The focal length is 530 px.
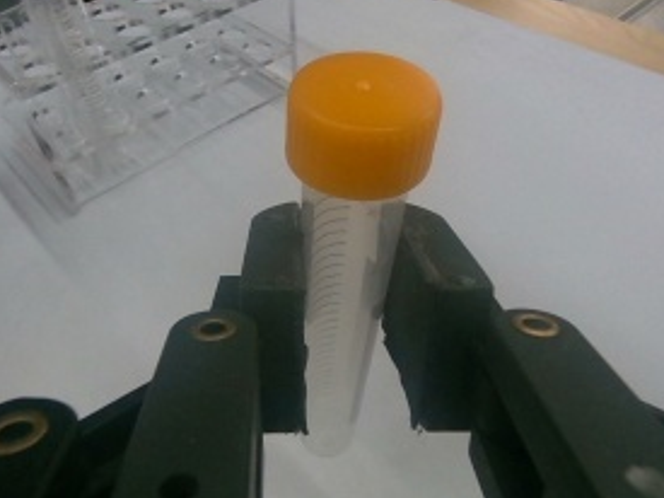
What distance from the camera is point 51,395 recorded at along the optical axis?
197 millimetres

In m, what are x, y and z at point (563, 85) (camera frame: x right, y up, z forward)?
(0.145, 0.102, 0.336)

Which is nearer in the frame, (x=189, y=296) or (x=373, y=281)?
(x=373, y=281)

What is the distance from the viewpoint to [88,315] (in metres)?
0.22

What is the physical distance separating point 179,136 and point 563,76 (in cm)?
24.3

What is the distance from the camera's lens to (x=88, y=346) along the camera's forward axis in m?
0.21

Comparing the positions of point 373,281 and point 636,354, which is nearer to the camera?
point 373,281

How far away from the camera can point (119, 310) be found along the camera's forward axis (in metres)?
0.22

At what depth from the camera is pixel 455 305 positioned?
0.07 metres

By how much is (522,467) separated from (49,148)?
237 mm

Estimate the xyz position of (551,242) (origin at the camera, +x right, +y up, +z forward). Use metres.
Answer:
(0.102, 0.003, 0.250)

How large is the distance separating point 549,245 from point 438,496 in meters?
0.13

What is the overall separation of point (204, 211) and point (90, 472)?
0.21 metres

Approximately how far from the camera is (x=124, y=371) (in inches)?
8.02

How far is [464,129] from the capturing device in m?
0.31

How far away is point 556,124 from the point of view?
31.0 centimetres

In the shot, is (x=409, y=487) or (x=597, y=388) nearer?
(x=597, y=388)
